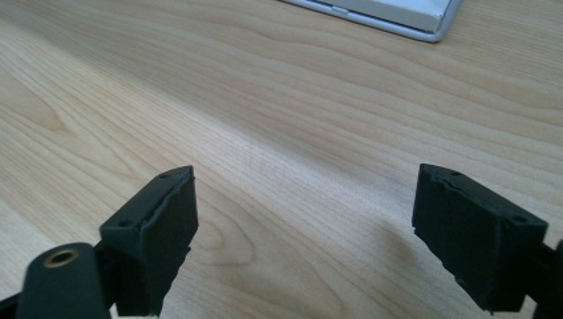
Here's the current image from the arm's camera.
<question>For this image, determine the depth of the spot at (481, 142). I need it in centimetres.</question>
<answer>13.0 cm.</answer>
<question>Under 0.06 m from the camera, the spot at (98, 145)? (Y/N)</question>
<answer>N.</answer>
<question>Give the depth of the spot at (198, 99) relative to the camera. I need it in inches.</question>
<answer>6.0 in.</answer>
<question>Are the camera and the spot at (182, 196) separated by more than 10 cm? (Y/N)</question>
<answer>N.</answer>
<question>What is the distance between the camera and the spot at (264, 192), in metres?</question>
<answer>0.125 m.</answer>
